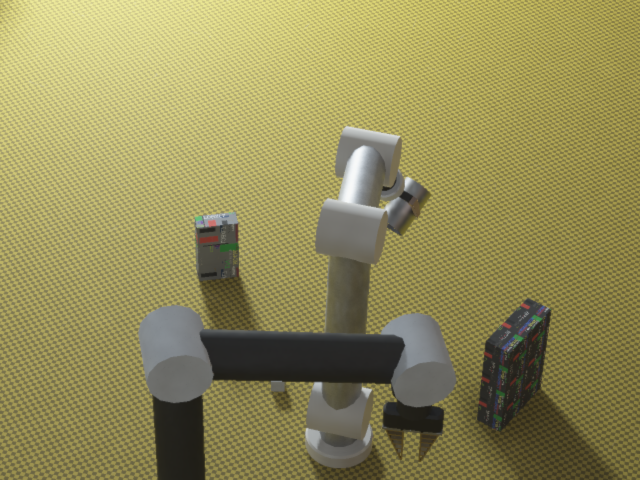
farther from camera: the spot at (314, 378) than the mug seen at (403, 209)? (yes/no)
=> no
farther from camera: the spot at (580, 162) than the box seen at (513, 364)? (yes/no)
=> yes
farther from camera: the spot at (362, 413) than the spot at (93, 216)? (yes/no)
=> no
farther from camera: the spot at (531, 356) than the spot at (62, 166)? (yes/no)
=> no
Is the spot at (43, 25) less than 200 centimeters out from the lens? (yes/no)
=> no
